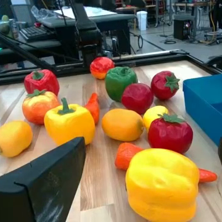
hmm, the yellow pepper located at x=162, y=184... left of my hand or right?
right
gripper pushed 1 inch where it points... still short of the yellow pepper located at x=162, y=184?
yes
Compute the up-down displacement of the yellow pepper located at x=162, y=184 from the gripper's pointing axis in the gripper's frame. Give it in inches. Positive means down.
+3.2
